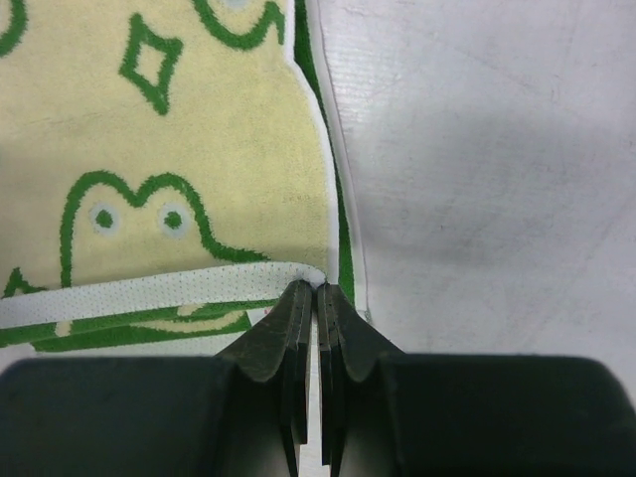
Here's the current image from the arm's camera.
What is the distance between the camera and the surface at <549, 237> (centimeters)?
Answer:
approx. 19.8 cm
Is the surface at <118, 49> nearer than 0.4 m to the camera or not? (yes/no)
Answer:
yes
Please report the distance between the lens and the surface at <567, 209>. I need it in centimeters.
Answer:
approx. 19.3 cm
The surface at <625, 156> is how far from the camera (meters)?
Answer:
approx. 0.183 m
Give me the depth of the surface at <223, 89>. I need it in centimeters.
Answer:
approx. 19.9 cm
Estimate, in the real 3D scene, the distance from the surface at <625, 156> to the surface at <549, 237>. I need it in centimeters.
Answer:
approx. 4.9 cm
